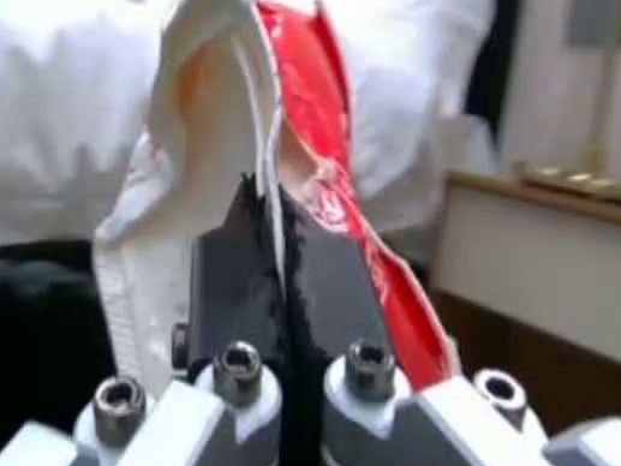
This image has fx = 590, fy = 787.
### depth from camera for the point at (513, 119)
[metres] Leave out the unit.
1.453

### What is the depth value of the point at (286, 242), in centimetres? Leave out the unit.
12.3

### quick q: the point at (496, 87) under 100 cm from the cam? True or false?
false

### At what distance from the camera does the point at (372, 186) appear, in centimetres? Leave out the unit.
95.6

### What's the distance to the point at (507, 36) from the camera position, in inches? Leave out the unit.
56.7

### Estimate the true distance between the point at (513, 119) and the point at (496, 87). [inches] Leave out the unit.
2.7

